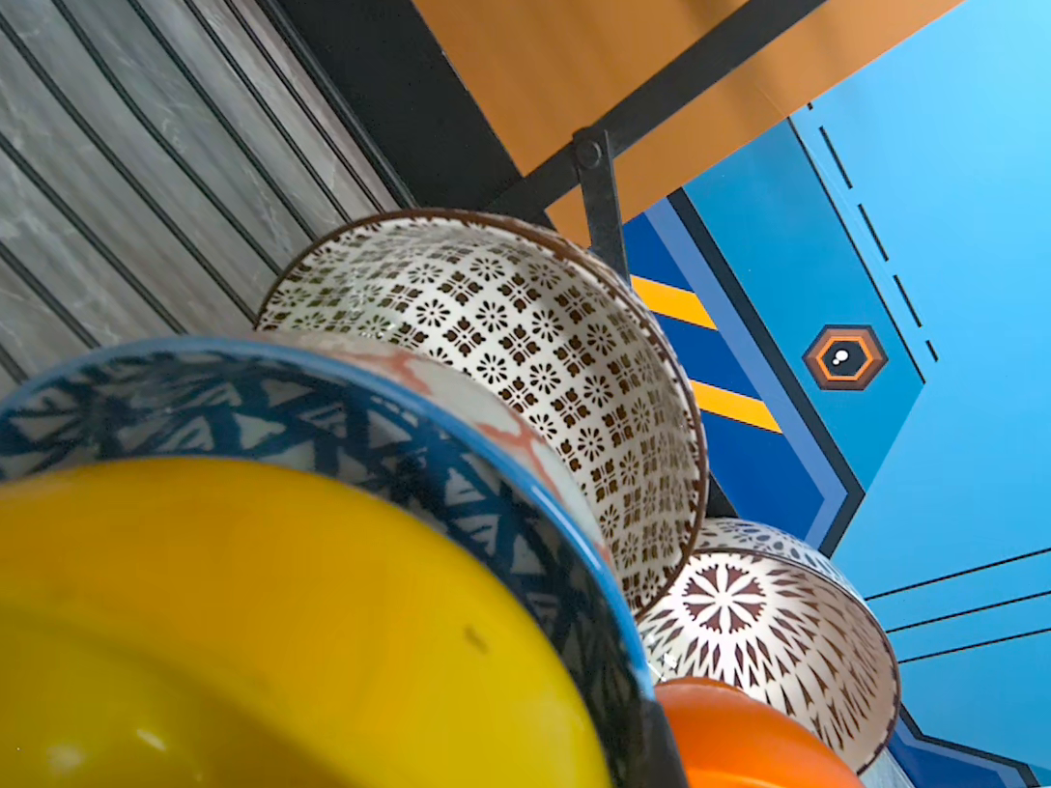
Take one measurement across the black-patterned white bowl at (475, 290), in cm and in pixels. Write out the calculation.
Actual size ≈ 12.5 cm
Edge pixels: (341, 229), (704, 500)
Apparent size = sqrt((704 - 341)^2 + (500 - 229)^2) = 453 px
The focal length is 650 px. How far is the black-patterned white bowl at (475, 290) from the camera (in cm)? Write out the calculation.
Depth = focal length * actual size / apparent size = 650 * 12.5 / 453 = 17.9 cm
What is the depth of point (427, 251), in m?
0.186
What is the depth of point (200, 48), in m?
0.224
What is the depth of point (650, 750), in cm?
8.2
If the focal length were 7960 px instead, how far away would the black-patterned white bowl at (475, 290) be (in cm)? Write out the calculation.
Depth = focal length * actual size / apparent size = 7960 * 12.5 / 453 = 219.6 cm
